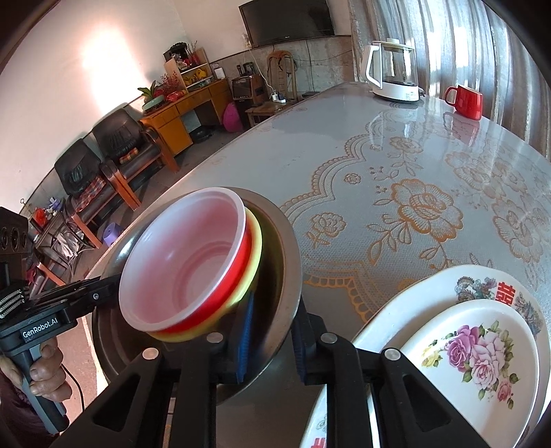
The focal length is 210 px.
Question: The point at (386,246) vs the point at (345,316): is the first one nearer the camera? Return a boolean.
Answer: false

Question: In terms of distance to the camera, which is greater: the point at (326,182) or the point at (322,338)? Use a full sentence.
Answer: Ranking the point at (326,182) and the point at (322,338) by depth, the farther comes out as the point at (326,182).

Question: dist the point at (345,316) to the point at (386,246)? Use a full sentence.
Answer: The vector from the point at (345,316) to the point at (386,246) has a length of 72 millimeters.

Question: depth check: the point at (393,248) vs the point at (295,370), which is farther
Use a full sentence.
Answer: Measured from the camera, the farther of the point at (393,248) and the point at (295,370) is the point at (393,248).

